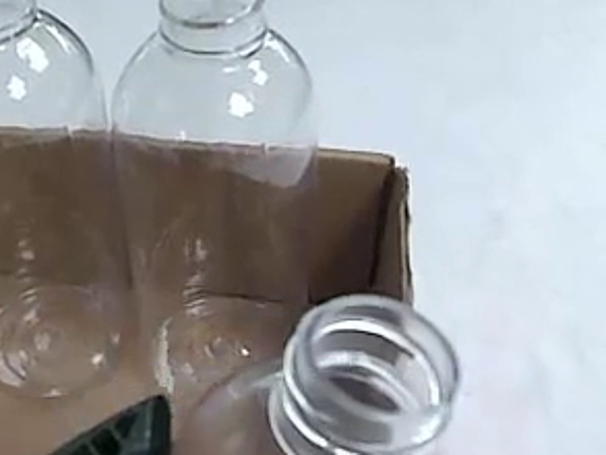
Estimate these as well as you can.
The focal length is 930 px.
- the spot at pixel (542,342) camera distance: 9 in
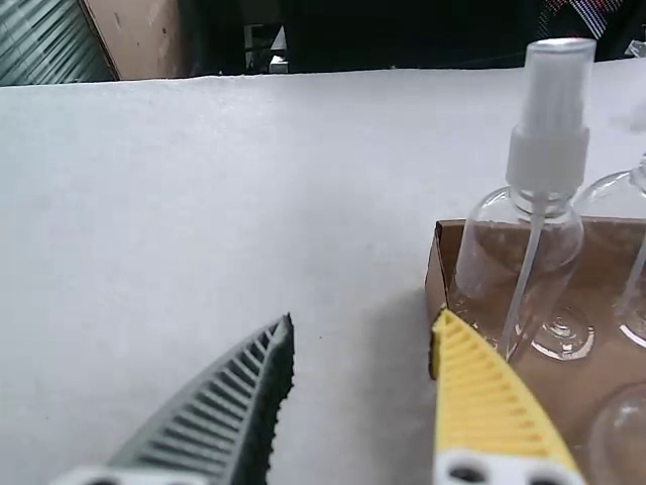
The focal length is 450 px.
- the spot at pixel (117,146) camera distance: 14 in
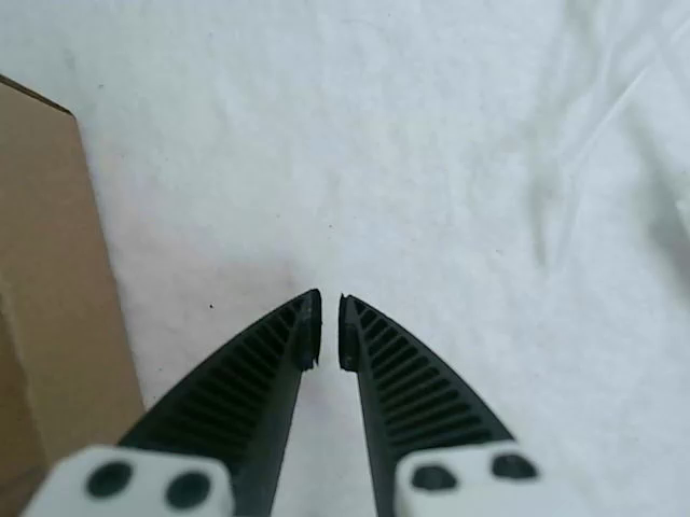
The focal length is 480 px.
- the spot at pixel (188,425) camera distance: 3 in
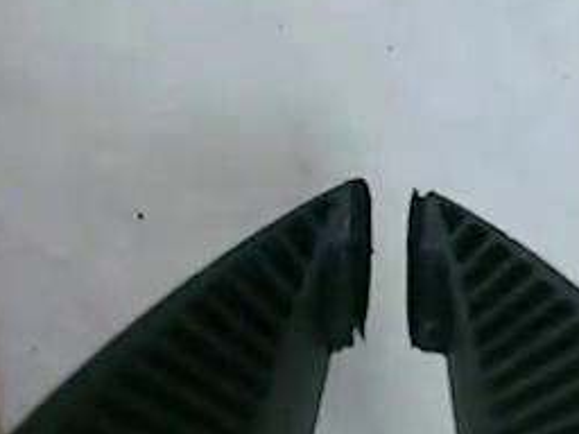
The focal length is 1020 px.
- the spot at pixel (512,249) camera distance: 5 in
